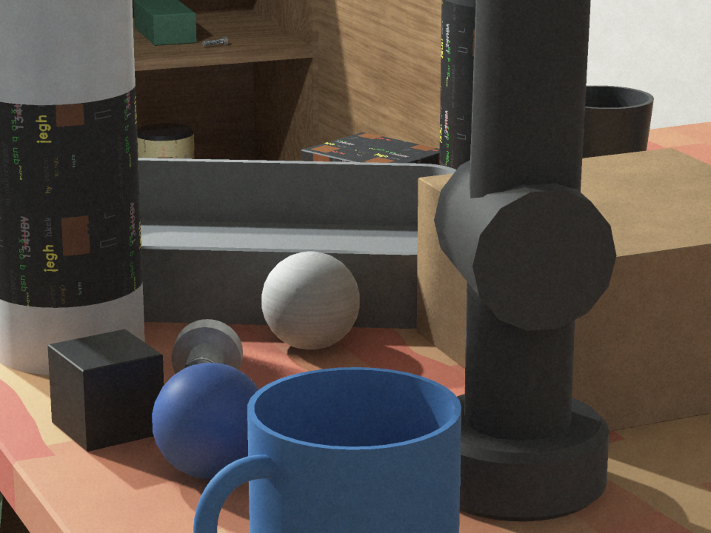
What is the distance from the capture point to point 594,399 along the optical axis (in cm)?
99.4

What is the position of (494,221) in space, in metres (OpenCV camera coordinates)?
(0.062, -0.020, 0.857)

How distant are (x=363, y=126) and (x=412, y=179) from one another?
953mm

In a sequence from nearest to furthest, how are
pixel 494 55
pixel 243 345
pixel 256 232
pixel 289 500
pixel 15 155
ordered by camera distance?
pixel 289 500, pixel 494 55, pixel 15 155, pixel 243 345, pixel 256 232

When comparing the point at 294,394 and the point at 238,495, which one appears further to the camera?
the point at 238,495

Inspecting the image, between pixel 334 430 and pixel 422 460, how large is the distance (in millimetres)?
89

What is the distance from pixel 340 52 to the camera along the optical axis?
2307 millimetres

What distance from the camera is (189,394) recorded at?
923 millimetres

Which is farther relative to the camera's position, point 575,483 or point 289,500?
point 575,483

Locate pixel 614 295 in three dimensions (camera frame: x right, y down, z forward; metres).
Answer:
(0.131, 0.015, 0.980)

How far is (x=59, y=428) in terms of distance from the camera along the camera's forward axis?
1008mm

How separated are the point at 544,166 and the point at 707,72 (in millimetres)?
3210

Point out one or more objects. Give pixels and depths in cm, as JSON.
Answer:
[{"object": "block", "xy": [104, 388], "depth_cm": 97.5}]

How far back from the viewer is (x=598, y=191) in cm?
108.6

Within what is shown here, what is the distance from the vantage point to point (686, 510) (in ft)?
3.002

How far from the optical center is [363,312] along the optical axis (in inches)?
45.28

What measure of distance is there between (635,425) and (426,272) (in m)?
0.172

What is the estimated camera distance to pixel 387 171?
132.7 cm
